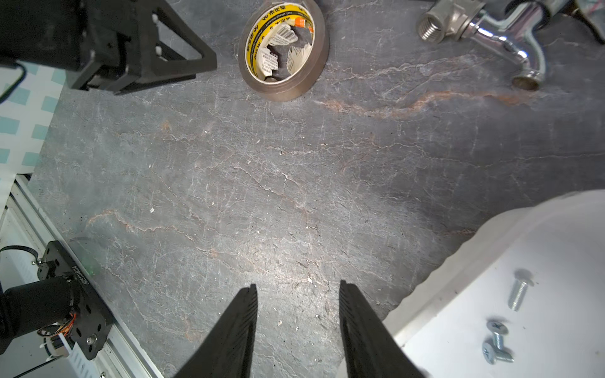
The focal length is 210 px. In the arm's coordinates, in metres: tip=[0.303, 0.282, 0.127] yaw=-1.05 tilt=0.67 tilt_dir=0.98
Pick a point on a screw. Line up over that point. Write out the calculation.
Screw: pixel (517, 294)
Spot straight below the gripper: (339, 255)
Gap right in the picture: about 0.129 m
Gap up in the picture: about -0.016 m
Picture right, in the arm's axes = (cos(yaw), sin(yaw)) = (cos(-1.05), sin(-1.05)) = (0.498, -0.867)
Picture up, in the arm's axes = (-sin(yaw), cos(yaw)) = (0.867, 0.498)
Move = gap right * picture right + gap up * picture up = 0.129 * (0.498, -0.867) + (-0.016) * (0.867, 0.498) = (0.050, -0.120) m
New position = tip + move = (0.303, 0.282) + (0.050, -0.120) = (0.353, 0.162) m
Distance to move = sqrt(0.050^2 + (-0.120)^2) = 0.130 m
Already lined up (within 0.02 m)? 0.130 >= 0.02, so no
